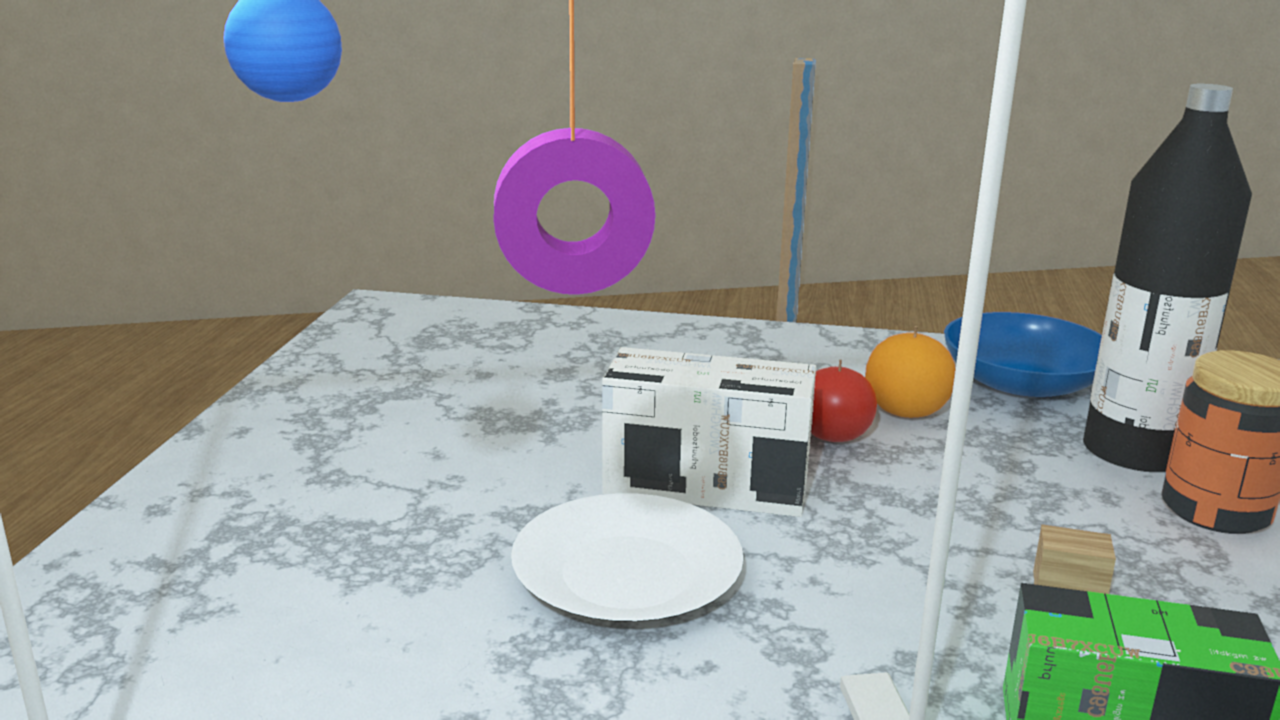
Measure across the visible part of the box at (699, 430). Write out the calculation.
Physical span ≈ 15.8 cm
Edge pixels: (602, 422), (809, 441)
Span in the image = √((809 - 602)² + (441 - 422)²) = 208 px
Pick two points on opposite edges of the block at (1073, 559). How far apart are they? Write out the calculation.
Physical span ≈ 5.0 cm
Edge pixels: (1036, 554), (1114, 565)
Span in the image = √((1114 - 1036)² + (565 - 554)²) = 79 px
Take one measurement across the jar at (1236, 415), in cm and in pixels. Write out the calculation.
Physical span ≈ 13.7 cm
Edge pixels: (1213, 530), (1249, 352)
Span in the image = √((1249 - 1213)² + (530 - 352)²) = 182 px
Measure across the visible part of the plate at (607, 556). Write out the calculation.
Physical span ≈ 16.0 cm
Edge pixels: (511, 556), (742, 556)
Span in the image = 742 - 511 = 231 px
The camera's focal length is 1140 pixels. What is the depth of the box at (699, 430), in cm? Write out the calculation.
Distance = focal length × physical span / span in the image = 1140 × 15.8 / 208 = 86.6 cm
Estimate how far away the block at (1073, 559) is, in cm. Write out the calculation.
Distance = focal length × physical span / span in the image = 1140 × 5.0 / 79 = 72.2 cm
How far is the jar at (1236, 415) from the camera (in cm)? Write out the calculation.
Distance = focal length × physical span / span in the image = 1140 × 13.7 / 182 = 85.8 cm
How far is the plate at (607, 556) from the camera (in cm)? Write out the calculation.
Distance = focal length × physical span / span in the image = 1140 × 16.0 / 231 = 79.0 cm
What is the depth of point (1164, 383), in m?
0.92
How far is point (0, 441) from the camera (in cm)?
290.7
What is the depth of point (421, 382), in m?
1.10
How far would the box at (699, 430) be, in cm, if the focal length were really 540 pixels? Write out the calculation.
Distance = focal length × physical span / span in the image = 540 × 15.8 / 208 = 41.0 cm
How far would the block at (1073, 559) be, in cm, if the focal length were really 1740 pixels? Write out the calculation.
Distance = focal length × physical span / span in the image = 1740 × 5.0 / 79 = 110.1 cm
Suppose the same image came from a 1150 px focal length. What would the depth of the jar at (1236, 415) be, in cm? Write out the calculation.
Distance = focal length × physical span / span in the image = 1150 × 13.7 / 182 = 86.6 cm
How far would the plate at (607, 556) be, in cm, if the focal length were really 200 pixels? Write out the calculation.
Distance = focal length × physical span / span in the image = 200 × 16.0 / 231 = 13.9 cm
